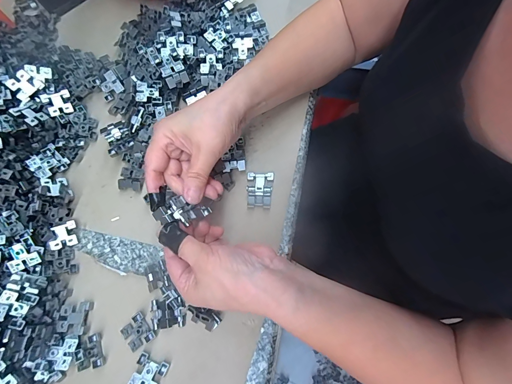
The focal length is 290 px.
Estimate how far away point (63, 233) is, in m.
0.332
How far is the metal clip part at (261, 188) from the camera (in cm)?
35.0
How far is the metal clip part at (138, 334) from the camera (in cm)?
31.0
